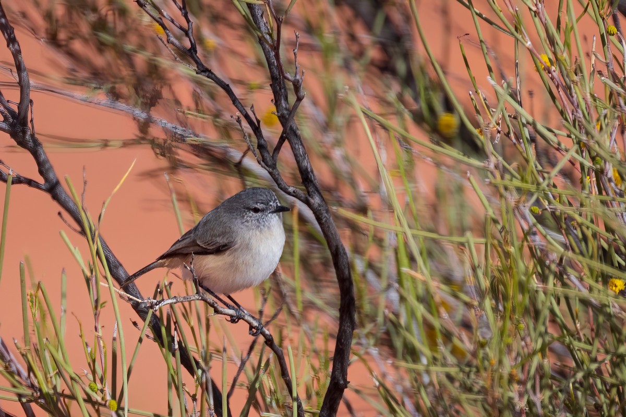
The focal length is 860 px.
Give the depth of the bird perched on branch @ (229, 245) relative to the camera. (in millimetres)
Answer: Depth: 456 mm.
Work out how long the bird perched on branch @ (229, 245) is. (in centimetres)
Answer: Around 9.6 cm long.
